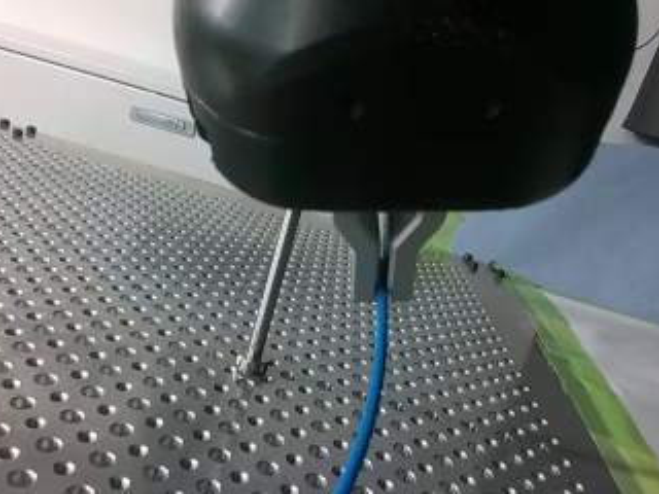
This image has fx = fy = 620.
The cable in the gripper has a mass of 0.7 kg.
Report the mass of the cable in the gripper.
0.7 kg

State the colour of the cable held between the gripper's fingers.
Blue

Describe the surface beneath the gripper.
It is a grey metal surface covered in rows of small round holes.

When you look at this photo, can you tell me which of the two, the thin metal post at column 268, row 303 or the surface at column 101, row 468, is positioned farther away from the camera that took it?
The thin metal post at column 268, row 303.

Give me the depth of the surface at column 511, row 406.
37.0 centimeters.

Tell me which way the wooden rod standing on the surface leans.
The rod standing on the surface looks like metal, not wood, and its top leans to the right.

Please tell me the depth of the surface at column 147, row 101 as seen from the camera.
113.6 centimeters.

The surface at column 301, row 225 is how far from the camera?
64.0 centimeters.

